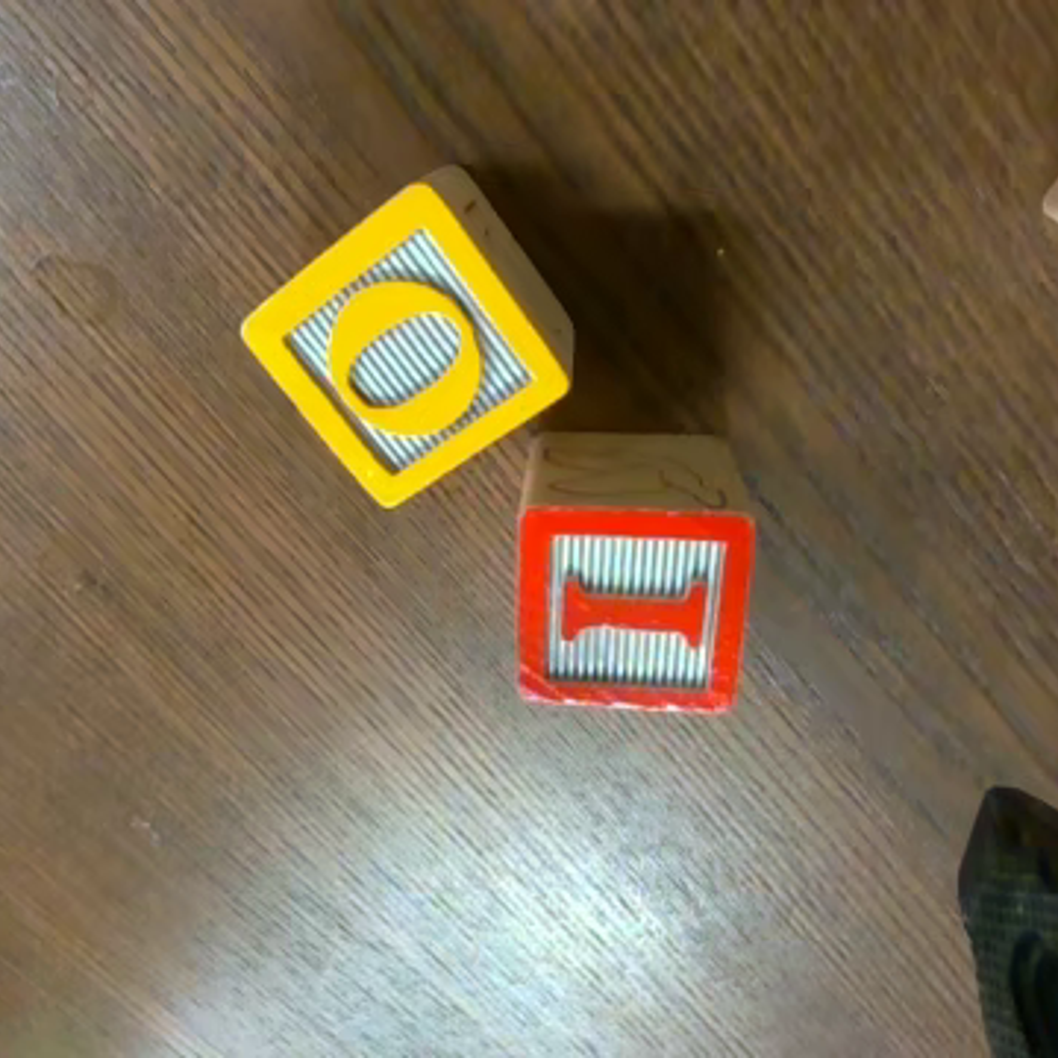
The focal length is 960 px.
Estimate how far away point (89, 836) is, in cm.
20.2
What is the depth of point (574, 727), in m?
0.171
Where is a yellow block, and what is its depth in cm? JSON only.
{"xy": [462, 280], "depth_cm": 11.3}
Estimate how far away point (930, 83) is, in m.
0.122
